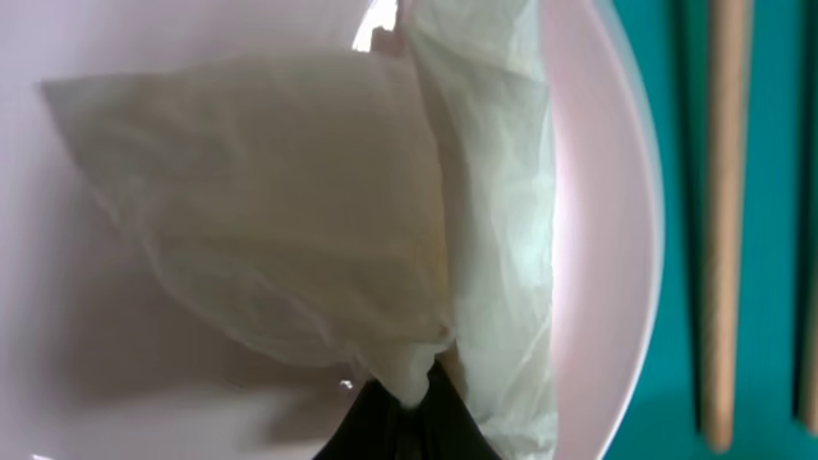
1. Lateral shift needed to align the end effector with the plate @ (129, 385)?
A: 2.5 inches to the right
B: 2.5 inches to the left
B: 2.5 inches to the left
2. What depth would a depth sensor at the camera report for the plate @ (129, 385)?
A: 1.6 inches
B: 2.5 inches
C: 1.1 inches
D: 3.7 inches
D: 3.7 inches
